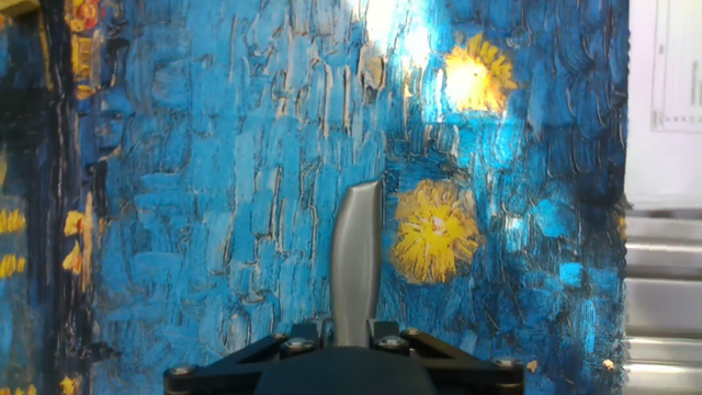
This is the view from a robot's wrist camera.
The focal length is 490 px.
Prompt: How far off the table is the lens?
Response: Approx. 322 mm

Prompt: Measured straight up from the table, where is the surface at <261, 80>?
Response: Approx. 0 mm

